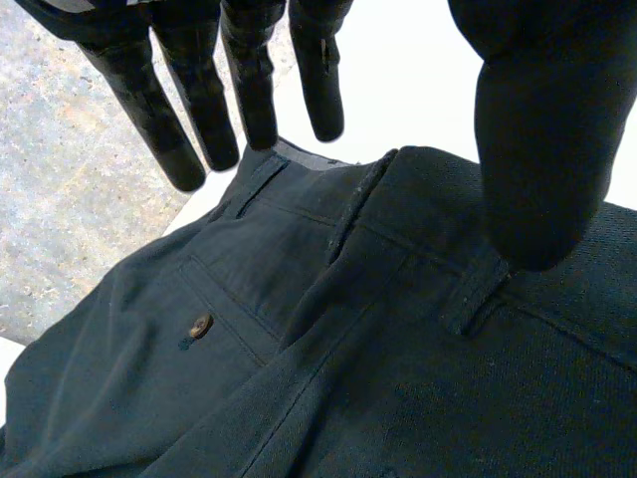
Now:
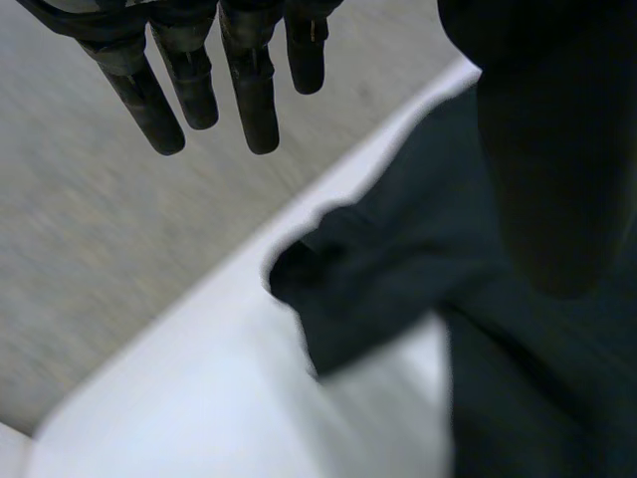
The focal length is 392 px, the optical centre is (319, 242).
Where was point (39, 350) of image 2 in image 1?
[50, 253]
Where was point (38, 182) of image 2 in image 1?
out of view
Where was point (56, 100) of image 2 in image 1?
out of view
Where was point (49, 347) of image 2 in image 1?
[61, 248]
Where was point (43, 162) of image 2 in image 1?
out of view
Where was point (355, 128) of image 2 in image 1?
out of view
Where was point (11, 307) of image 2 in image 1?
out of view
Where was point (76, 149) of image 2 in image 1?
out of view
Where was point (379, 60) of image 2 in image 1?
out of view
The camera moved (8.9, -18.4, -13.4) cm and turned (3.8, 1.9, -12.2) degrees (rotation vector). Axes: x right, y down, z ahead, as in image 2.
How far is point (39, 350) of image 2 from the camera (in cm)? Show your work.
In image 1: (50, 253)
Lens distortion: small
Without the rotation = (50, 253) rotated by (-3.8, -1.9, 12.2) degrees = (32, 220)
Parallax in y = 220 - 350 = -130 px
Pixels from centre = 220 - 242 = -22 px
Depth = (focal length × move down - pixels from centre × move ahead) / parallax = (392 × (-18.4) - (-22) × (-13.4)) / (-130) = (-7212.8 - 294.8) / (-130) = -7507.6 / (-130) = 57.8 cm
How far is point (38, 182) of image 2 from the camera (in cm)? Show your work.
In image 1: out of view, so can't triangulate
Depth by eye ≈ 51.9 cm
